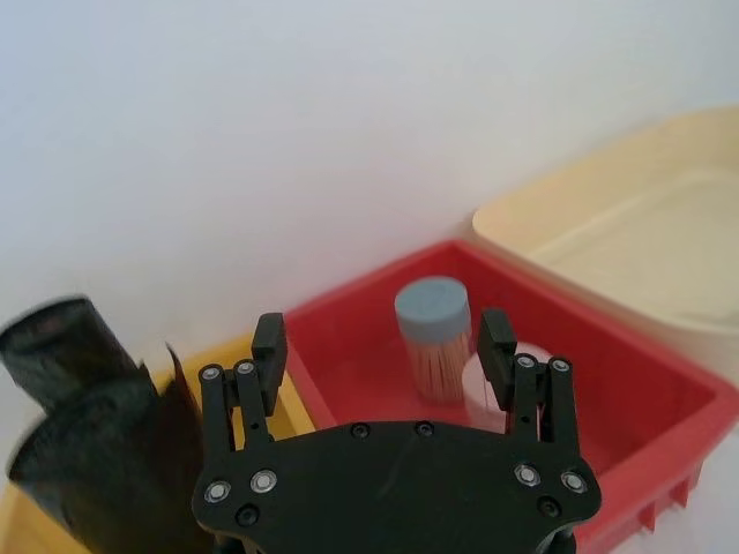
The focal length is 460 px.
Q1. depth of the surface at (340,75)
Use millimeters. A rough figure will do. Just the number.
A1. 331

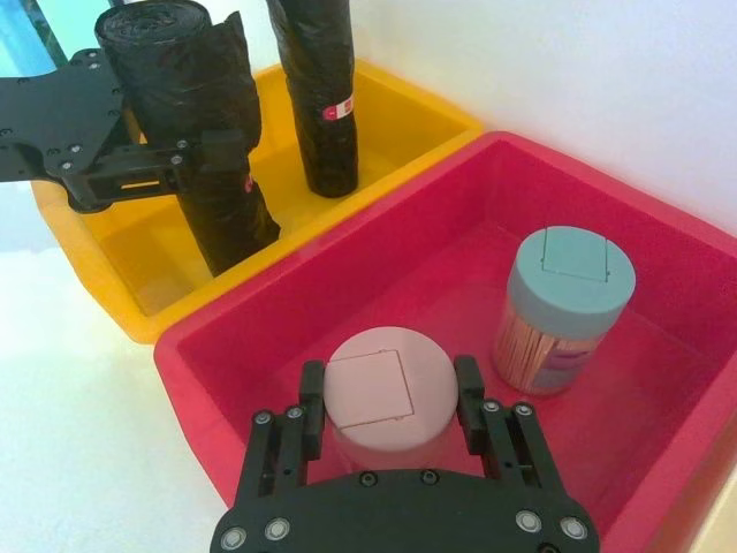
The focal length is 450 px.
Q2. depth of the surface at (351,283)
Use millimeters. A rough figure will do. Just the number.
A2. 253

